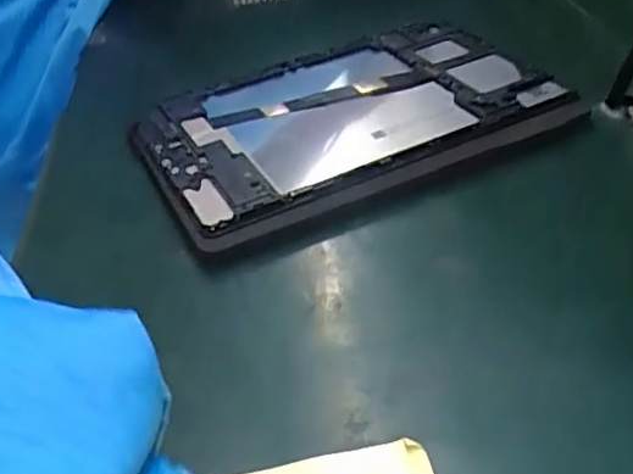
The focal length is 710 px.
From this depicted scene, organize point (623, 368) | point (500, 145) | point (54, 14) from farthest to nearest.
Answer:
point (54, 14) > point (500, 145) > point (623, 368)

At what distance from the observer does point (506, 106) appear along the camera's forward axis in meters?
0.417

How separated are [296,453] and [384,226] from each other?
0.461 ft

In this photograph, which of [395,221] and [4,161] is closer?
[395,221]

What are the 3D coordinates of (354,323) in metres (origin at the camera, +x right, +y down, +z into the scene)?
(0.017, 0.038, 0.312)

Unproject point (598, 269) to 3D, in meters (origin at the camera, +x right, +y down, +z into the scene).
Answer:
(0.130, 0.015, 0.327)

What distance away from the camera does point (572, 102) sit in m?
0.424

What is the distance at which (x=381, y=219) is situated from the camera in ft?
1.209

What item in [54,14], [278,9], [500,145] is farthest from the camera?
[54,14]

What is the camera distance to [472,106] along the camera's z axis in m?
0.425

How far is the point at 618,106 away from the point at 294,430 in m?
0.291

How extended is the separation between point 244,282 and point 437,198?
112mm

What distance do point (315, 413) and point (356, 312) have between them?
56mm

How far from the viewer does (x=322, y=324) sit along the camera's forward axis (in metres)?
0.314

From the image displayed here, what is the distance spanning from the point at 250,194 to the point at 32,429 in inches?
8.09

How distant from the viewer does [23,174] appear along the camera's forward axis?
67.9cm

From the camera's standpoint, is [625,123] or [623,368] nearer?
[623,368]

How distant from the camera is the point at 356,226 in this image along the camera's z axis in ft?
1.195

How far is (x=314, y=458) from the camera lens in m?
0.260

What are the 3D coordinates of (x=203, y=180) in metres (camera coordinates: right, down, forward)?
(-0.061, -0.030, 0.385)

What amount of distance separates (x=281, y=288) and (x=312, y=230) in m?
0.040

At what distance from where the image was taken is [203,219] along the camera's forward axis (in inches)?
14.23
